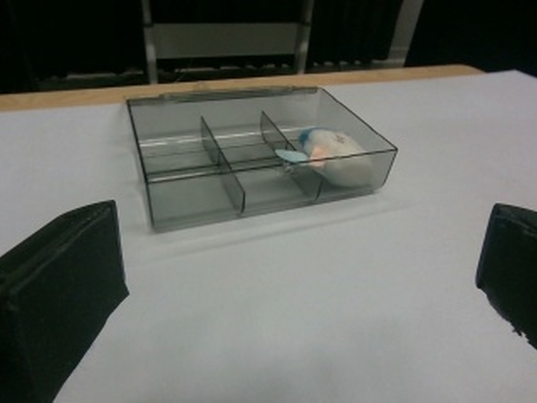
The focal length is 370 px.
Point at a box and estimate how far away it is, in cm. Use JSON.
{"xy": [207, 180], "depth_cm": 22.7}
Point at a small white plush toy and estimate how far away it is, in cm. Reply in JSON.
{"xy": [334, 155], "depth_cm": 26.8}
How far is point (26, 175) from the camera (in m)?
0.282
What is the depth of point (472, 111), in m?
0.469
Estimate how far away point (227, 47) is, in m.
1.786
